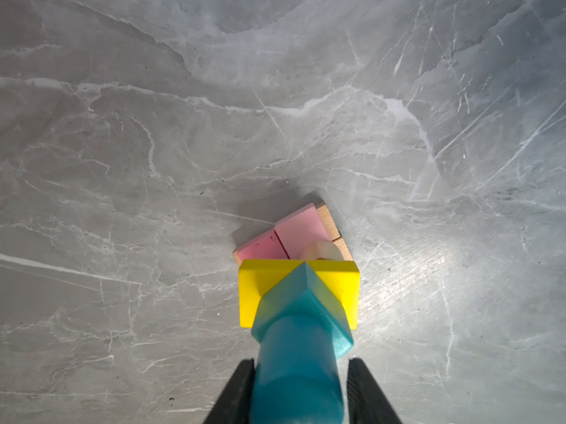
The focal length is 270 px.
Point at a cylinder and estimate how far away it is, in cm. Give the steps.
Position in the image: (296, 394)
Opposite edges: (254, 382), (340, 386)
Span in the image = sqrt((340 - 254)**2 + (386 - 382)**2) = 86 px
Actual span ~ 2.5 cm
Depth = focal length * actual span / span in the image = 270 * 2.5 / 86 = 7.8 cm
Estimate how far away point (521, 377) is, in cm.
23.4
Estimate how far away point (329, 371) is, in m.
0.082
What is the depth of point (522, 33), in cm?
18.0
